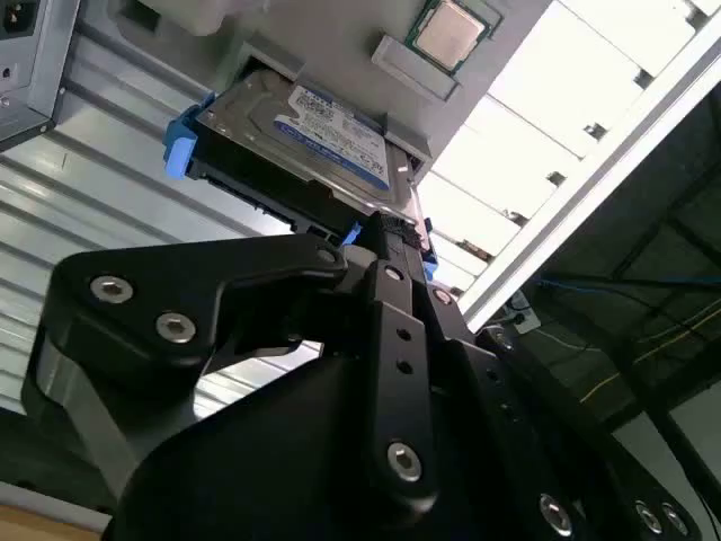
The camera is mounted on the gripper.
Query: what is distance between the point at [715, 306] and the point at [578, 239]
Report lengths in meters. A rough figure will do.
Result: 0.5
Query: what is distance between the point at [651, 503] and the point at [162, 370]
Report lengths in meters. A rough figure will do.
Result: 0.1
Query: what is distance between the point at [543, 354] and the point at [332, 449]
Report lengths in meters. A rough figure will do.
Result: 1.6
Query: Tell me the distance from the camera to the point at [715, 306]. Report lengths in meters. A rough figure will do.
Result: 1.4
Query: Which is closer: the point at [332, 449], the point at [543, 354]?
Result: point at [332, 449]
